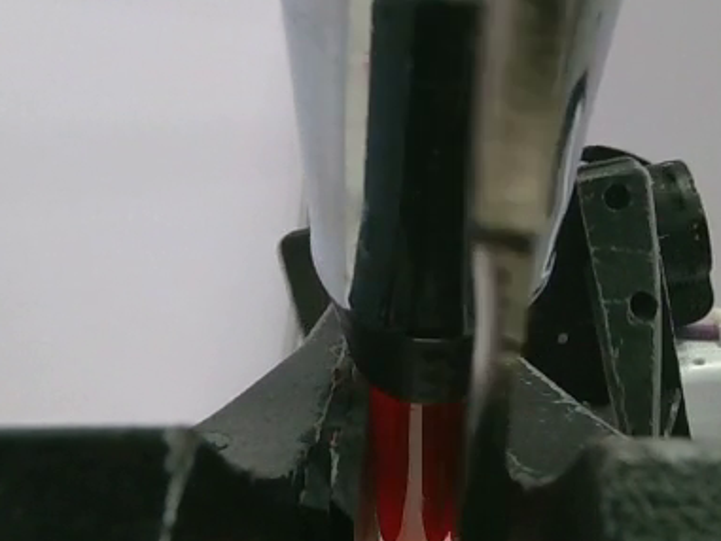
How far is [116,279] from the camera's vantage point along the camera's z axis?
70.2 centimetres

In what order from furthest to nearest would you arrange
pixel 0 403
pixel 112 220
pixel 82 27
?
pixel 112 220 → pixel 0 403 → pixel 82 27

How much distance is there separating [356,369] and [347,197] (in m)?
0.031

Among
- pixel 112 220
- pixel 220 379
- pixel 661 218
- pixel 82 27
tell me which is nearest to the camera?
pixel 661 218

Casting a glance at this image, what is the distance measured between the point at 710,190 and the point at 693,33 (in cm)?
15.2

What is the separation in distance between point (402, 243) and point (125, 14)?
62.3 cm

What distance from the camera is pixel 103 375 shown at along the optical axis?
72.3 centimetres

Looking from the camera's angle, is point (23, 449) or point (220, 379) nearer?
point (23, 449)

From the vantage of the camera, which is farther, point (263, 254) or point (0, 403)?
point (263, 254)

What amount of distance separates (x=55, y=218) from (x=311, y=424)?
60.3cm

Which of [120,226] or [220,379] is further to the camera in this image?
[220,379]

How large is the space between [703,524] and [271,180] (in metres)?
0.843

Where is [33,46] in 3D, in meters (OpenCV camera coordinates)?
(-0.247, -0.170, 0.567)

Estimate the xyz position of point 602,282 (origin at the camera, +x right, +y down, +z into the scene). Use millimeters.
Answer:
(69, 3, 206)

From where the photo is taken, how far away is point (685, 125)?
0.692 metres

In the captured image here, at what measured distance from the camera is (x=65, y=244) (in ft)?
2.118

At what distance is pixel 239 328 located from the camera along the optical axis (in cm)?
88.2

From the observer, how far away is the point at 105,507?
0.035m

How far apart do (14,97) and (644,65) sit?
1.844 feet

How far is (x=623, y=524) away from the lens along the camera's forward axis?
3.7 centimetres

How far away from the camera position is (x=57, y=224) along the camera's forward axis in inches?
24.89

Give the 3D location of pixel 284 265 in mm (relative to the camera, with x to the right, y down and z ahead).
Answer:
(-24, -2, 239)

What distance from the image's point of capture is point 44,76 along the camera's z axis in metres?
0.583
